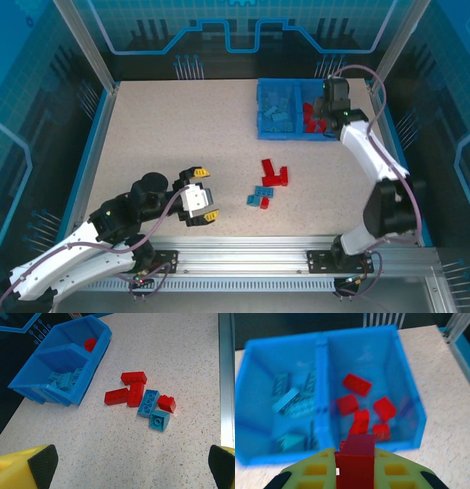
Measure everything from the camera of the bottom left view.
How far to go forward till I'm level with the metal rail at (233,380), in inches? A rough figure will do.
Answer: 10 in.
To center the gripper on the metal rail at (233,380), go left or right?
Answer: Right.
